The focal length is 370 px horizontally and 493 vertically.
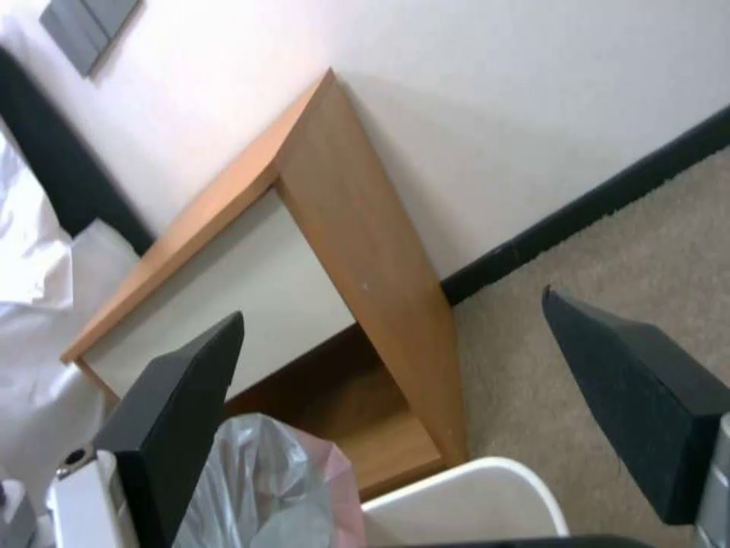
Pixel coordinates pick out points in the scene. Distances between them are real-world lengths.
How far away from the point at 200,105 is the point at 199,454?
682 millimetres

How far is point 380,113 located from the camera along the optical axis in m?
0.648

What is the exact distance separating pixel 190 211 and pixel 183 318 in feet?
0.704

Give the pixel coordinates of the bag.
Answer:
[258,488]

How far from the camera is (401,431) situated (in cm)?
58.1

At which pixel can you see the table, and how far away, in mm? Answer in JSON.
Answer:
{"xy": [357, 213], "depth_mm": 495}

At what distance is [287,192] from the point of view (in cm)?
36.3

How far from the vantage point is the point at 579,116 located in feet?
2.041

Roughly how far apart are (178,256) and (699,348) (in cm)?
64.2

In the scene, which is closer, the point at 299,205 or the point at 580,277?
the point at 299,205

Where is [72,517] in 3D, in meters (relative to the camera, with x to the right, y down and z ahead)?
(-0.049, 0.030, 0.061)

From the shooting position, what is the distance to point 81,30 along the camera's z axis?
2.044 ft

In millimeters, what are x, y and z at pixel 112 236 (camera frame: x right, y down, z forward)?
(-499, -58, 723)

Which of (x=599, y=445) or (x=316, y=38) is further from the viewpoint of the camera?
(x=316, y=38)

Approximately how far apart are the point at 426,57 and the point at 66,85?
2.130ft

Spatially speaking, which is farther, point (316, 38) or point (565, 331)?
point (316, 38)

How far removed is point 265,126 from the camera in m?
0.674

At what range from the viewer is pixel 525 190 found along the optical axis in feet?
2.247

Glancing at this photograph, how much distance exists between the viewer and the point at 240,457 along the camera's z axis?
0.323m
